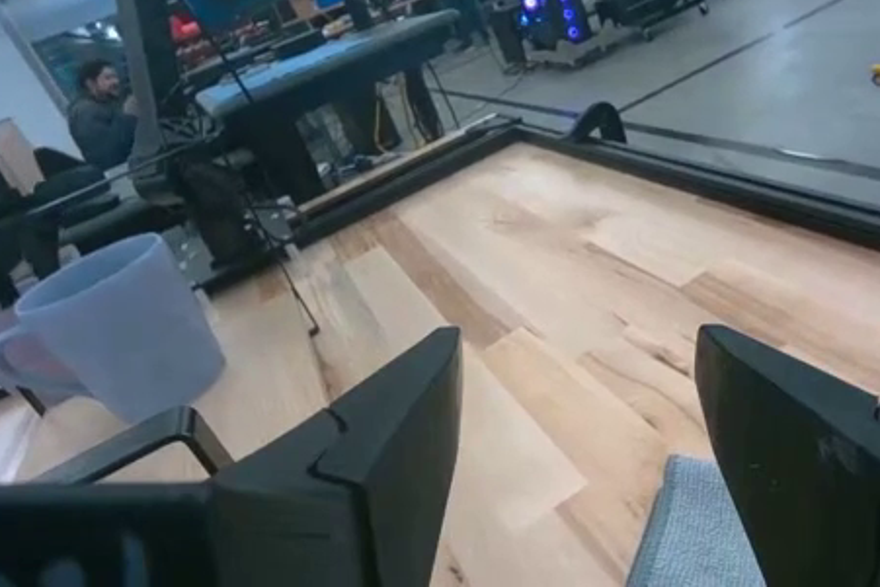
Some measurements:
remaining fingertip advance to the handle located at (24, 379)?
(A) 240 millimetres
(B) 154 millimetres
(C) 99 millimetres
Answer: A
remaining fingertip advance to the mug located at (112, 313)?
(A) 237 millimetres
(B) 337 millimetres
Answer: A
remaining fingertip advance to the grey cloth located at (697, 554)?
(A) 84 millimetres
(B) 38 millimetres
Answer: A
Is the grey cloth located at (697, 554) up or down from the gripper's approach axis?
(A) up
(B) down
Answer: B
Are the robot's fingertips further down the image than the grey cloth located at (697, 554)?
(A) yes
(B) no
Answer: B
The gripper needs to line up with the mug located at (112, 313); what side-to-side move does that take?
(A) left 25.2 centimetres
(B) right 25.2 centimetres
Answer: A
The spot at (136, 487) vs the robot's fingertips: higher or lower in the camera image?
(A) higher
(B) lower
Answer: B
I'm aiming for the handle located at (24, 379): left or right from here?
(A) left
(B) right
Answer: A
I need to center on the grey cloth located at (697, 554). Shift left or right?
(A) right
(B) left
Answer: A
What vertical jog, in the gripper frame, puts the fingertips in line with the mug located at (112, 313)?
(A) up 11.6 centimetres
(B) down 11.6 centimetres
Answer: B
